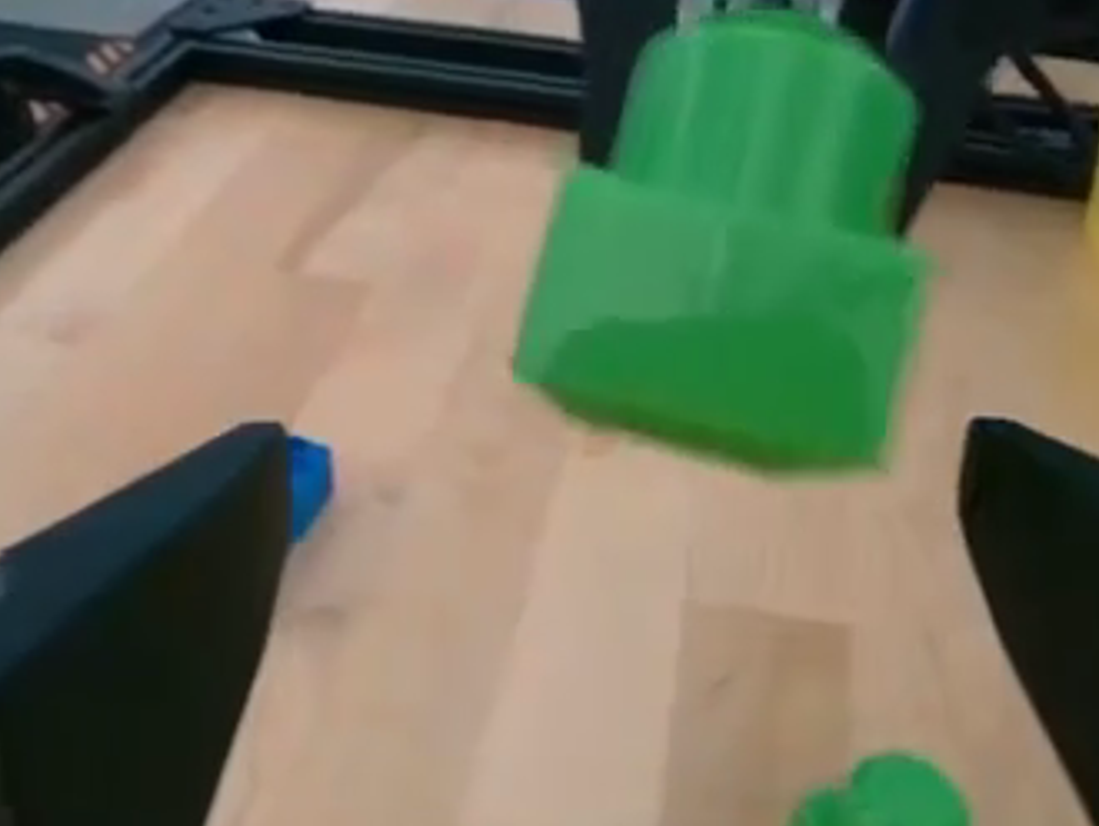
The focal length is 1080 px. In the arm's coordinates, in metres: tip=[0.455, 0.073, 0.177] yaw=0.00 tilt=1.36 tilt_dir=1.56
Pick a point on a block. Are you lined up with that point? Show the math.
Block: at (731, 284)
Going straight down, the gripper lands at: (621, 487)
Error right in the image ≈ 0.007 m
Error up in the image ≈ -0.006 m, after correcting for the viewing angle (in raw pixels, the point is above the landing spot)
Image right, in the arm's axes = (cos(yaw), sin(yaw)) = (cos(0.00), sin(0.00)) = (1.000, 0.000)
Image up, in the arm's axes = (-sin(yaw), cos(yaw)) = (0.000, 1.000)
Move = error right × image right + error up × image up = 0.007 × (1.000, 0.000) + (-0.006) × (0.000, 1.000) = (0.007, -0.006) m
New position = tip + move = (0.455, 0.073) + (0.007, -0.006) = (0.462, 0.067) m
Length of the move = √(0.007² + (-0.006)²) = 0.009 m
Lined up (within 0.02 m)? 0.009 < 0.02, so yes
